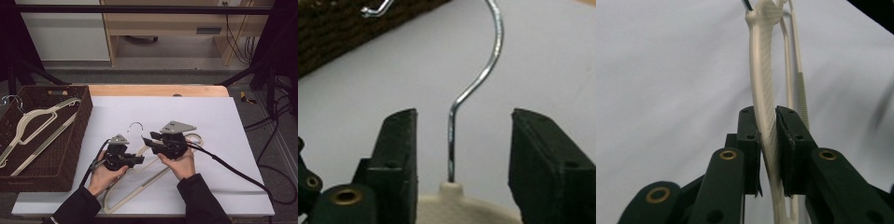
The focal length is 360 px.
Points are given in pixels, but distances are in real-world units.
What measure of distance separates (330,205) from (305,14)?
277 mm

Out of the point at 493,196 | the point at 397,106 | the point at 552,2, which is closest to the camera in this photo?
the point at 493,196

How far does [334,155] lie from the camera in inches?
10.63

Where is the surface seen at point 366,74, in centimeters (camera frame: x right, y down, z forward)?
(-7.7, -3.5, 33.8)

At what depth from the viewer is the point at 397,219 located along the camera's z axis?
7.6cm

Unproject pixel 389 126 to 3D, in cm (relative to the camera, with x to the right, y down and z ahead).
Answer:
(-1.6, 0.4, 9.8)

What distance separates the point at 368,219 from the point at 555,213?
0.132 ft

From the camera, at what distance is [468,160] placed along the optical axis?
0.258m

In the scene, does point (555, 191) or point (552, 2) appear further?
point (552, 2)

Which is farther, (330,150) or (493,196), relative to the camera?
(330,150)

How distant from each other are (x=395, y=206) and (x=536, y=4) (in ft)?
1.222

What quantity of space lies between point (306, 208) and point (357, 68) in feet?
0.693

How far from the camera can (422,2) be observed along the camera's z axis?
390 mm

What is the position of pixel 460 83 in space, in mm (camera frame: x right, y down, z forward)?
(11, -26, 319)

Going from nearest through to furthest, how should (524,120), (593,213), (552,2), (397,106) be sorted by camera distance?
1. (593,213)
2. (524,120)
3. (397,106)
4. (552,2)

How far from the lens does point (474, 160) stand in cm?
25.7

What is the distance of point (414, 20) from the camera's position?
15.70 inches

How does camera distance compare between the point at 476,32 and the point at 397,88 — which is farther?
the point at 476,32

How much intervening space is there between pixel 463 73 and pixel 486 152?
3.69 inches

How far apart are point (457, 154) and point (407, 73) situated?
0.107 meters

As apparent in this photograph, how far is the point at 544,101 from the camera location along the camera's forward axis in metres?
0.295

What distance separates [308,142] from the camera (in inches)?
11.11

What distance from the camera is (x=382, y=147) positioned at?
0.277 feet
